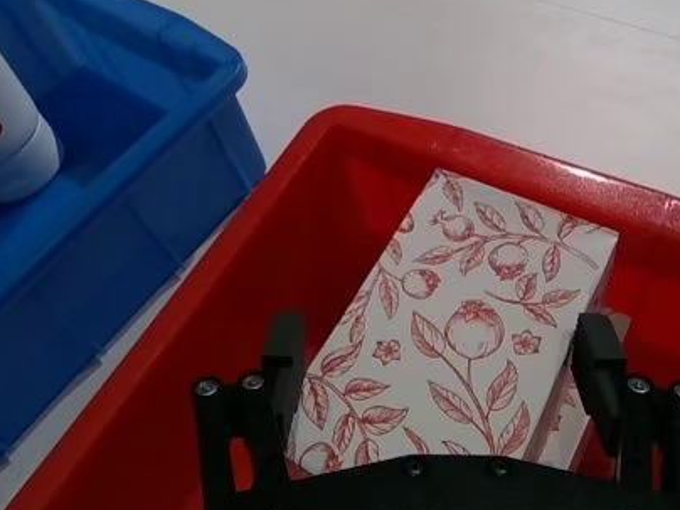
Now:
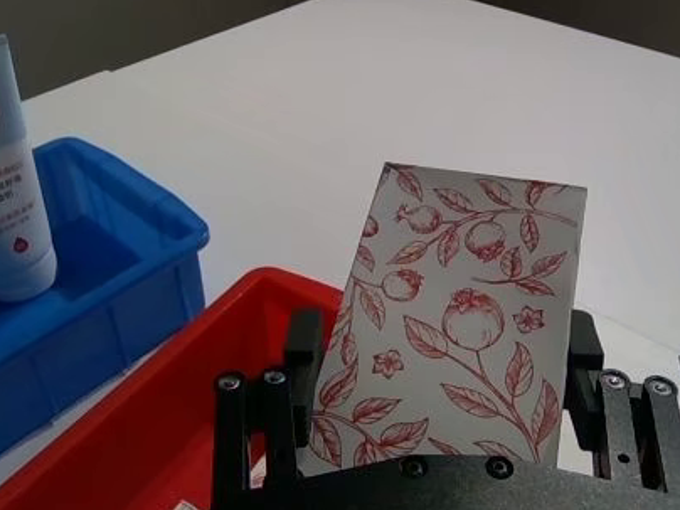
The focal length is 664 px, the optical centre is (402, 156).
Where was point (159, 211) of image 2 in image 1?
[166, 44]
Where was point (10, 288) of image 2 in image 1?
[2, 185]
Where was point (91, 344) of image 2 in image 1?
[118, 251]
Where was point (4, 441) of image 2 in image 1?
[41, 394]
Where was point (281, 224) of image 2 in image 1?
[343, 31]
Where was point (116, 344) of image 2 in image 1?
[155, 241]
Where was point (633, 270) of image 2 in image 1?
out of view
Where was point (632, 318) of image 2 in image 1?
out of view
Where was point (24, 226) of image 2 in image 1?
out of view
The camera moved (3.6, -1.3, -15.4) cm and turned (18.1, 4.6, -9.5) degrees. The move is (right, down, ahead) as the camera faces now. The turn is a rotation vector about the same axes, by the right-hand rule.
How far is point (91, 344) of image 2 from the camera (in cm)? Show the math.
Match in image 1: (118, 251)
Lens distortion: small
Corrected for the turn = (118, 251) rotated by (-18.1, -4.6, 9.5) degrees = (-10, 429)
Shift in x = -10 - 91 = -101 px
Pixels from centre = -10 - 402 = -412 px
Depth = (focal length × move right - pixels from centre × move ahead) / shift = (664 × 3.6 - (-412) × (-15.4)) / (-101) = (2390.4 - 6344.8) / (-101) = -3954.4 / (-101) = 39.2 cm
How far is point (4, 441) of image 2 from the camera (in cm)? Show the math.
Match in image 1: (41, 394)
Lens distortion: small
Corrected for the turn = (41, 394) rotated by (-18.1, -4.6, 9.5) degrees = (-169, 604)
Shift in x = -169 - 4 = -173 px
Pixels from centre = -169 - 402 = -571 px
Depth = (focal length × move right - pixels from centre × move ahead) / shift = (664 × 3.6 - (-571) × (-15.4)) / (-173) = (2390.4 - 8793.4) / (-173) = -6403 / (-173) = 37.0 cm
